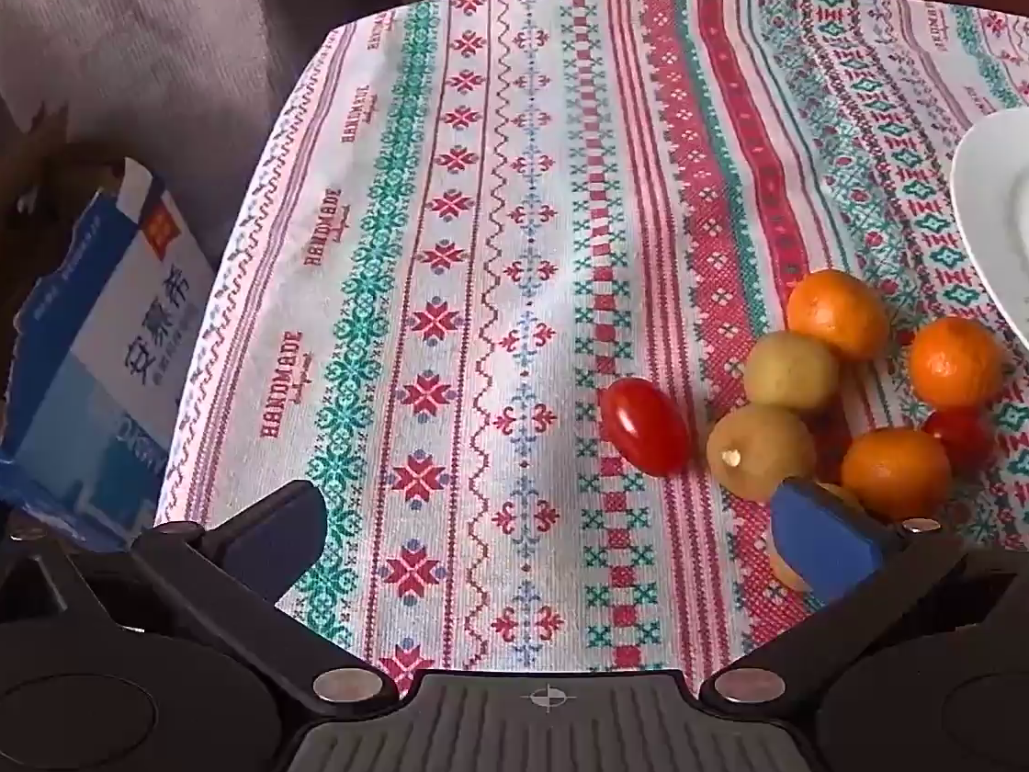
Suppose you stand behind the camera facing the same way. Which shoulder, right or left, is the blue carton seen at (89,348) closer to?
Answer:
left
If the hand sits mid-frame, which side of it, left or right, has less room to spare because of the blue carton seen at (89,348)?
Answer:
left
